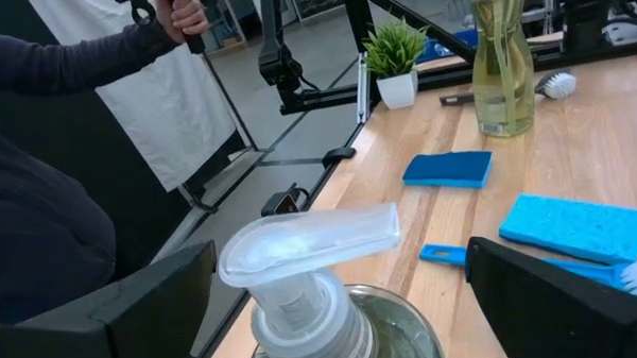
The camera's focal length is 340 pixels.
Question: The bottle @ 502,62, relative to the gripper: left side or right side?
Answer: Right

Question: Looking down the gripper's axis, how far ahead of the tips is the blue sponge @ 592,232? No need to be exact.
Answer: Approximately 176 mm

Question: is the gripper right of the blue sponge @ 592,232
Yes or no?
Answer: No

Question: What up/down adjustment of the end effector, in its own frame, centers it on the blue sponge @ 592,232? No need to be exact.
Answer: 84 mm down

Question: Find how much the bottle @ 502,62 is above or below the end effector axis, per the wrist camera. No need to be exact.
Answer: 60 mm up

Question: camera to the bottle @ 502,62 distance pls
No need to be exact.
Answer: Approximately 436 mm

